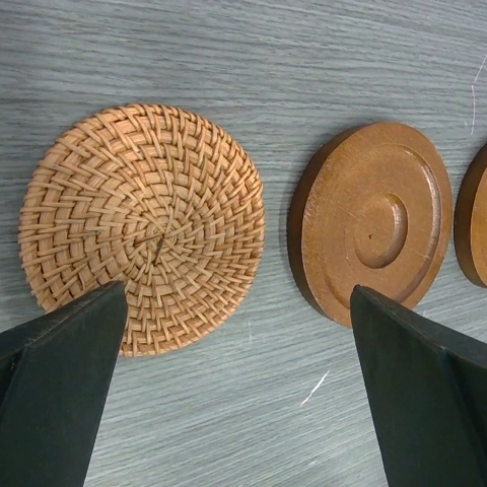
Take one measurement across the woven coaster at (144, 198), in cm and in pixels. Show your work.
Physical size ~ 9.7 cm
Edge pixels: (39, 166), (250, 285)
Apparent size = sqrt((250 - 39)**2 + (285 - 166)**2) = 242 px
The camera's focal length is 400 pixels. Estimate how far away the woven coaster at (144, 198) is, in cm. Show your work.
Depth = focal length * physical size / apparent size = 400 * 9.7 / 242 = 16.0 cm
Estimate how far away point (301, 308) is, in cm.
20.3
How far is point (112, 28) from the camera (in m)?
0.14
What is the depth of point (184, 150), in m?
0.15
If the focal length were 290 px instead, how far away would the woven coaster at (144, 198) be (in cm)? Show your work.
Depth = focal length * physical size / apparent size = 290 * 9.7 / 242 = 11.6 cm
